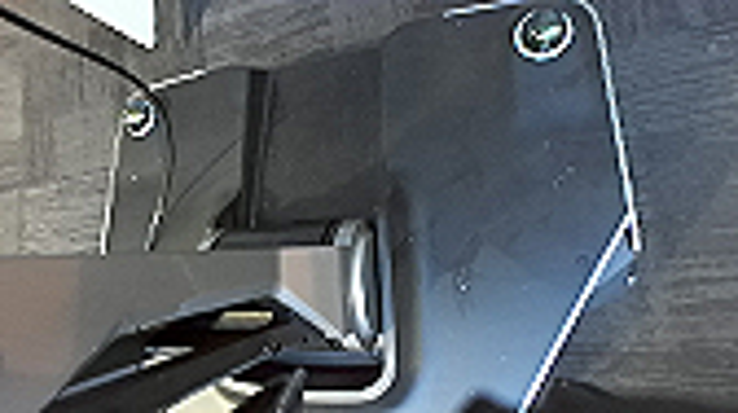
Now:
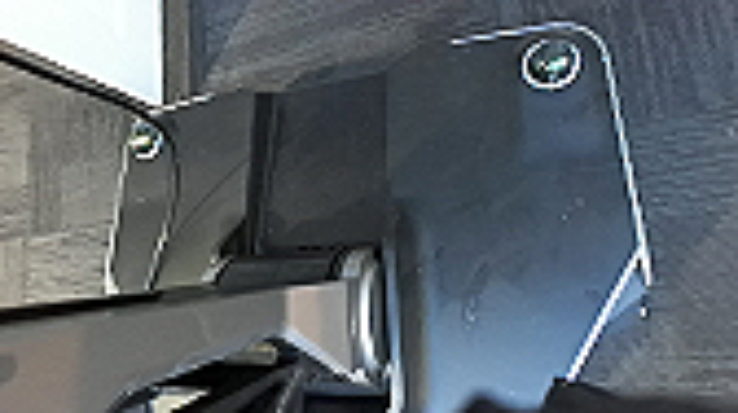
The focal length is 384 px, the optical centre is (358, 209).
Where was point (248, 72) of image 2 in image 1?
[242, 53]
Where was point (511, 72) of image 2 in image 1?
[504, 43]
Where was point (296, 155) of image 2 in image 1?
[290, 131]
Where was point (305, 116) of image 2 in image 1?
[299, 92]
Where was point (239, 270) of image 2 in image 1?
[234, 241]
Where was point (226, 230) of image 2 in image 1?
[221, 204]
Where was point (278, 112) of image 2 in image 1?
[273, 89]
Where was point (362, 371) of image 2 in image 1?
[353, 335]
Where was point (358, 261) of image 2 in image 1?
[349, 230]
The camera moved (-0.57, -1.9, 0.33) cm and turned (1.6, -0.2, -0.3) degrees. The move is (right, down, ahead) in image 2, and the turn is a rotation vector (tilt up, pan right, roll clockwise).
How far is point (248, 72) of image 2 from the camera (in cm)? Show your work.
Match in image 1: (242, 53)
Lens distortion: small
Corrected for the turn = (242, 53) rotated by (-1.6, 0.2, 0.3) degrees = (245, 65)
Disparity in y = 65 - 72 = -7 px, too small to triangulate
Estimated depth: about 85.3 cm
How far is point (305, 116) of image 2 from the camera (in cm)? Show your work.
Match in image 1: (299, 92)
Lens distortion: small
Corrected for the turn = (299, 92) rotated by (-1.6, 0.2, 0.3) degrees = (301, 103)
Disparity in y = 103 - 116 = -13 px
Pixels from centre = 103 - 209 = -106 px
Depth = (focal length * move down - pixels from centre * move ahead) / disparity = (384 * (-1.9) - (-106) * 0.33) / (-13) = (-729.6 - (-34.98)) / (-13) = -694.62 / (-13) = 53.4 cm
